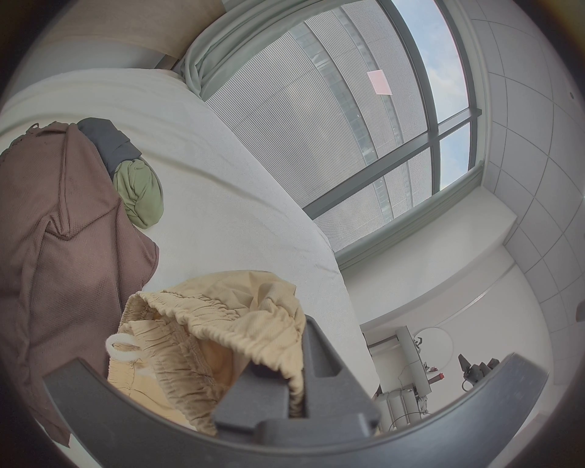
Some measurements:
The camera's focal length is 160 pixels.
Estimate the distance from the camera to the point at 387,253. Around 1.930 meters.
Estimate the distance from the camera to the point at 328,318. Around 0.652 meters.
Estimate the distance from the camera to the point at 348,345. Around 0.669 meters.
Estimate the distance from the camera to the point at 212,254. Around 0.321 meters.
